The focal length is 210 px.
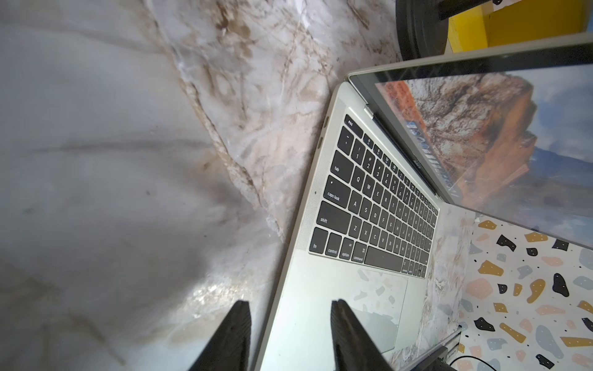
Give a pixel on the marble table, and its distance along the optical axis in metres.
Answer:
(128, 161), 0.082 metres

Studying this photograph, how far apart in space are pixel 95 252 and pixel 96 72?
0.06m

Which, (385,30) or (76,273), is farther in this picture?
(385,30)

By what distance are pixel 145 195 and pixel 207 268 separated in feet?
0.15

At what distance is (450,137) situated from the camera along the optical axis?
16.0 centimetres

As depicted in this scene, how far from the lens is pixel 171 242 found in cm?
9.5

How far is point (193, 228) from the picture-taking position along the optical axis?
101 mm

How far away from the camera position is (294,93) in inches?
5.20

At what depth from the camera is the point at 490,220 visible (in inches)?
24.72

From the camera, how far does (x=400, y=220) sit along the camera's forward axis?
23.8 centimetres

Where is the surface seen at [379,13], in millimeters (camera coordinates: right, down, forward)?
(76, -149, 184)

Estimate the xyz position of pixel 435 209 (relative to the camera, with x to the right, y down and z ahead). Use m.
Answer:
(0.221, 0.024, 0.320)

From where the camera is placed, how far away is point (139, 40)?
81 millimetres

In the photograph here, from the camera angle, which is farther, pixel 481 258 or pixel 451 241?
pixel 481 258

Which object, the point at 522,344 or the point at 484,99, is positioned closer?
the point at 484,99

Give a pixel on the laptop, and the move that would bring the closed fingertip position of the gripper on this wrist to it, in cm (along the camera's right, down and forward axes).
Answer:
(320, 289), offset (2.1, 1.9, 6.4)

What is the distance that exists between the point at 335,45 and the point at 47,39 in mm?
150

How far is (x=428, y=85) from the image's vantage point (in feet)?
0.41

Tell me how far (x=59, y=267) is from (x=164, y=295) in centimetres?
3.8
